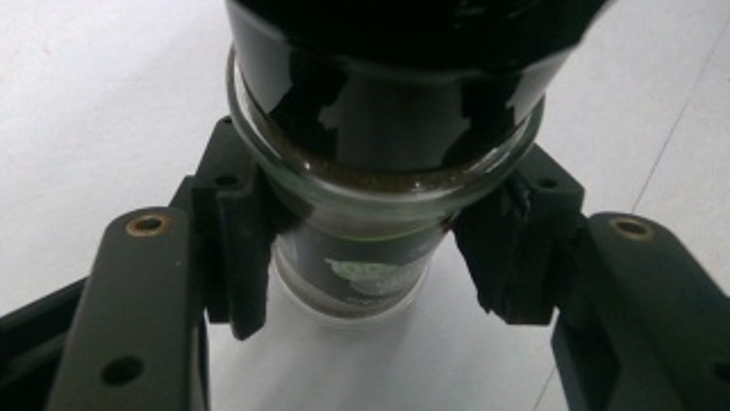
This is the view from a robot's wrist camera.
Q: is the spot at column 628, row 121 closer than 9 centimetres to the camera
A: No.
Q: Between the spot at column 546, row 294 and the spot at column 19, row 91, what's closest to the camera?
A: The spot at column 546, row 294.
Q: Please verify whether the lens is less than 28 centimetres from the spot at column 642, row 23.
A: Yes.
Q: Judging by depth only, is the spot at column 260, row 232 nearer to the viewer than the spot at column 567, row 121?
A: Yes.
